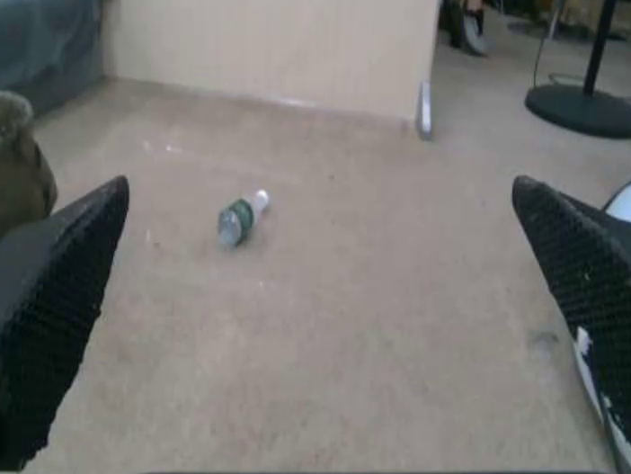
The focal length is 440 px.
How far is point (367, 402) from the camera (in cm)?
65.4
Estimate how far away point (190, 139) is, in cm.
135.9
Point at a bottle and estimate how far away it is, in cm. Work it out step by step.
Location: (240, 216)
Edge pixels: (227, 206), (255, 225)
Apparent size = √((255 − 227)² + (225 − 206)²) = 34 px
Actual size ≈ 7.6 cm
Depth = focal length × actual size / apparent size = 440 × 7.6 / 34 = 98.4 cm
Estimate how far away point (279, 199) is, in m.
1.103
